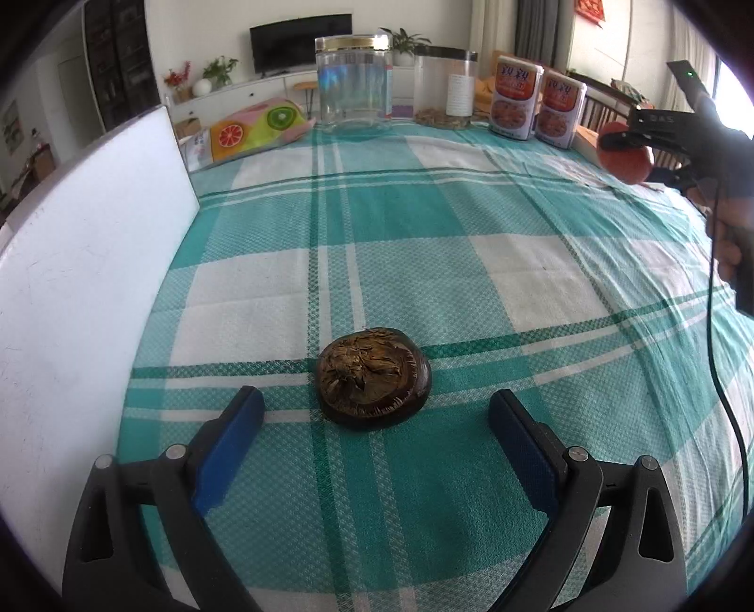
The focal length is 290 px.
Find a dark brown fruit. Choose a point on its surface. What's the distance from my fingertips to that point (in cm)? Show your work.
Where the fingertips would meet: at (373, 387), depth ≈ 13.1 cm
Dark brown fruit: at (372, 379), depth ≈ 9.3 cm
Forward = object depth - fingertip depth = 9.3 - 13.1 = -3.8 cm
Right of the fingertips ≈ 0.0 cm
Down from the fingertips ≈ -1.3 cm
Distance = √(forward² + right² + down²) = √((-3.8)² + 0.0² + (-1.3)²) = 4.0 cm
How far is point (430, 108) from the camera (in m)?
0.305
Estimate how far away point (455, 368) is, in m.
0.120
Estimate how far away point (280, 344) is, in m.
0.128
